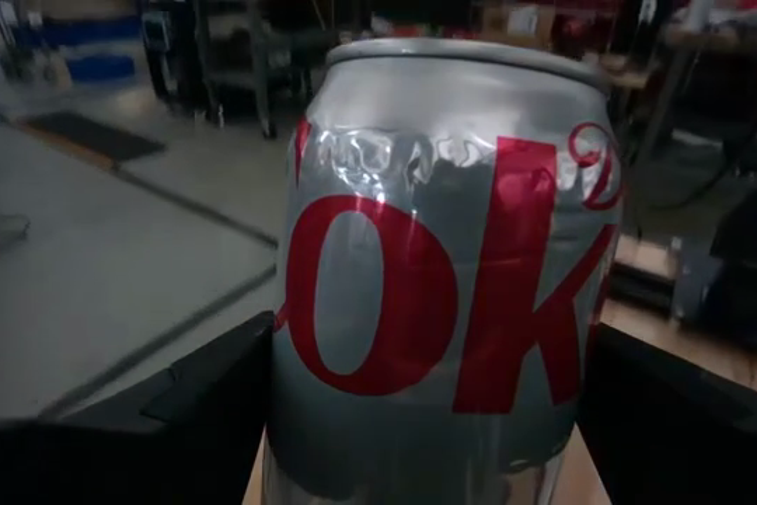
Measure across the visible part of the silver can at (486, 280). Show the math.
Actual size ≈ 5.5 cm
Endpoints: (280, 266), (600, 288)
Apparent size = √((600 − 280)² + (288 − 266)²) = 321 px
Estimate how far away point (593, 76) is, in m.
0.071
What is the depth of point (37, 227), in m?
2.246
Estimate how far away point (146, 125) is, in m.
3.558
